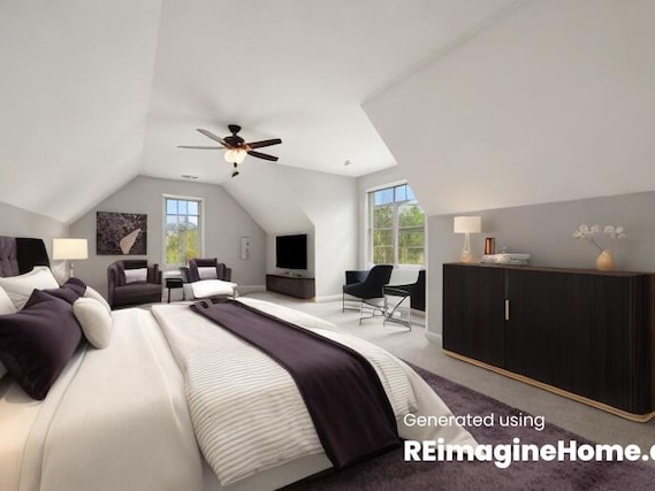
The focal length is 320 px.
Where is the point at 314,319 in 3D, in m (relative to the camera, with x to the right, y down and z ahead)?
(-0.10, 0.58, 2.56)

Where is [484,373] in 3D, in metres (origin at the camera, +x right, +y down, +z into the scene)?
(1.49, 1.21, 3.01)

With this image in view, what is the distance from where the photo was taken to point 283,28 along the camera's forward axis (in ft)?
7.83

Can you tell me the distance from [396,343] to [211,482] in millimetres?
2949

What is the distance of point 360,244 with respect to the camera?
285 inches

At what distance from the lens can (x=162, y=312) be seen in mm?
2916

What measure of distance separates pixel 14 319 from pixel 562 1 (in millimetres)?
3375

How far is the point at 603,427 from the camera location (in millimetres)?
2085

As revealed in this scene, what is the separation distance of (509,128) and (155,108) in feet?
12.3

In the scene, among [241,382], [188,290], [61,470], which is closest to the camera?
[61,470]

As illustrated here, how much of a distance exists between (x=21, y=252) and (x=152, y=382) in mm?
2738

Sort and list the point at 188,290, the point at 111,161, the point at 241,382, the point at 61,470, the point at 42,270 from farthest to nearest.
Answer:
the point at 188,290
the point at 111,161
the point at 42,270
the point at 241,382
the point at 61,470

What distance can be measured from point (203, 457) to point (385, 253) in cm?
569

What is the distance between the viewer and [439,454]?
5.80ft

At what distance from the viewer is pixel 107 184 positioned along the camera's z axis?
563cm

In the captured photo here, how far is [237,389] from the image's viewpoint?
144 cm

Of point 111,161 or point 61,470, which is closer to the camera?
point 61,470

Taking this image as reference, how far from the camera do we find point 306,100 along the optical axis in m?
3.53

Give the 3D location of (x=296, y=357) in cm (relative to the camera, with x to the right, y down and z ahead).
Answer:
(-17, 61, 175)

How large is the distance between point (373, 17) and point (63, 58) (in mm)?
1986

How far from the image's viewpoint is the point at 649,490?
1.52 metres

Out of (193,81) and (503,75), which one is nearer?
(503,75)

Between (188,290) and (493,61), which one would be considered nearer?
(493,61)
